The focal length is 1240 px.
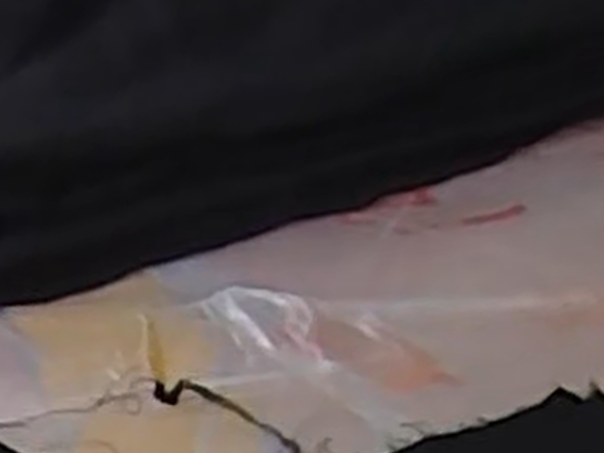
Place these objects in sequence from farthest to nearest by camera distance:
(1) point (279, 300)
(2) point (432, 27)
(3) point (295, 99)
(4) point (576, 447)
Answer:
1. (2) point (432, 27)
2. (3) point (295, 99)
3. (1) point (279, 300)
4. (4) point (576, 447)

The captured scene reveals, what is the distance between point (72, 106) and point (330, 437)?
0.188 meters

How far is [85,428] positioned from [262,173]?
0.150 metres

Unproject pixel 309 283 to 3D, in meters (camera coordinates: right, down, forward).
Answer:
(0.003, 0.023, 0.503)

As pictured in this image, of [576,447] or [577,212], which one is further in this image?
[577,212]

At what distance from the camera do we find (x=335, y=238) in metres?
0.536

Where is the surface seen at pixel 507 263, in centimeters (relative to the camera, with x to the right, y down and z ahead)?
(8.0, 1.5, 51.2)

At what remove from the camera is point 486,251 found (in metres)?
0.521

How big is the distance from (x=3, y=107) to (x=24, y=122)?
21 mm

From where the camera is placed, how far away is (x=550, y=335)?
1.571ft

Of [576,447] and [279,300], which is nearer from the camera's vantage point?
[576,447]

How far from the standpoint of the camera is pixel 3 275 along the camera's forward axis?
1.610 ft

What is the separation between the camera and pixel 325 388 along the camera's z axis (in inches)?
17.76

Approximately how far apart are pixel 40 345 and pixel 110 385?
0.045 metres

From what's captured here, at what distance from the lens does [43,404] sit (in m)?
0.441

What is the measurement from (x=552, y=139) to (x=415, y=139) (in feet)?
0.230

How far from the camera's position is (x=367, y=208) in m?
0.556

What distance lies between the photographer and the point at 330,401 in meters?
0.446

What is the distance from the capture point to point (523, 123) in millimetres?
574

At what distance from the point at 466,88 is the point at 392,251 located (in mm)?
85

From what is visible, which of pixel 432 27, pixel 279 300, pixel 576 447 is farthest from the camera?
pixel 432 27

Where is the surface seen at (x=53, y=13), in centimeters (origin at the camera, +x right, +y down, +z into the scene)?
(-12.7, -11.0, 62.8)

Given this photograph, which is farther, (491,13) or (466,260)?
(491,13)
